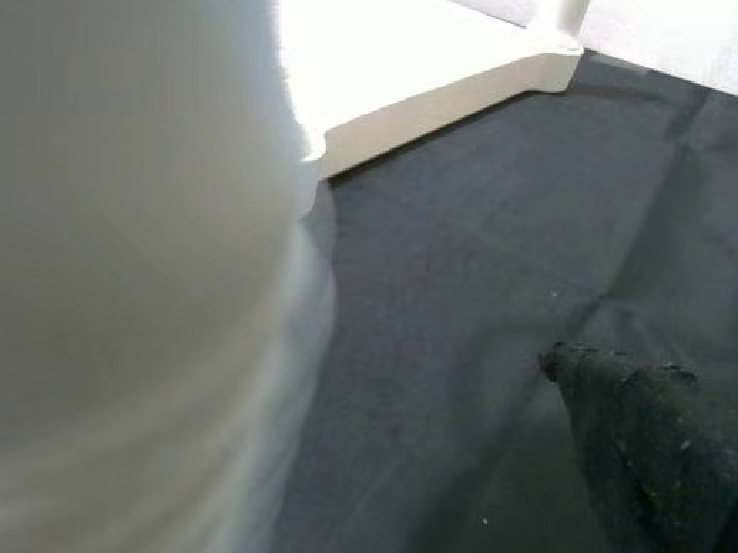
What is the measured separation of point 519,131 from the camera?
0.37 meters

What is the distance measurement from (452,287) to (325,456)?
0.313 ft

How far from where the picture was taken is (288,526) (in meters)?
0.16

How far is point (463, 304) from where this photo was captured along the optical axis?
0.23 m

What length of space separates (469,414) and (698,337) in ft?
0.37

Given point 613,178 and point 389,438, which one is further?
point 613,178

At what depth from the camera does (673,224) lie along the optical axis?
1.024 feet

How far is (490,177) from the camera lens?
1.034 ft

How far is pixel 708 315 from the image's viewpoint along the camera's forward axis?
0.25 metres

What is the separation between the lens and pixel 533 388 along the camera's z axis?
0.678 feet

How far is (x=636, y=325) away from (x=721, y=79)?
452mm

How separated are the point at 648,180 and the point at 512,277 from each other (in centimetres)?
15.3

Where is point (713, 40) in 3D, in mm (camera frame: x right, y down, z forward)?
(331, -227, 576)

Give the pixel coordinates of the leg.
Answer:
(84, 217)

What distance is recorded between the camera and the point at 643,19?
595 millimetres

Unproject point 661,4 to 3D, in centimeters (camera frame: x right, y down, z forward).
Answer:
(28.6, -26.6, 58.2)

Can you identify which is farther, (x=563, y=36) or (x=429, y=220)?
(x=563, y=36)

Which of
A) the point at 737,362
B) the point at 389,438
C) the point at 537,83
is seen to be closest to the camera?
the point at 389,438
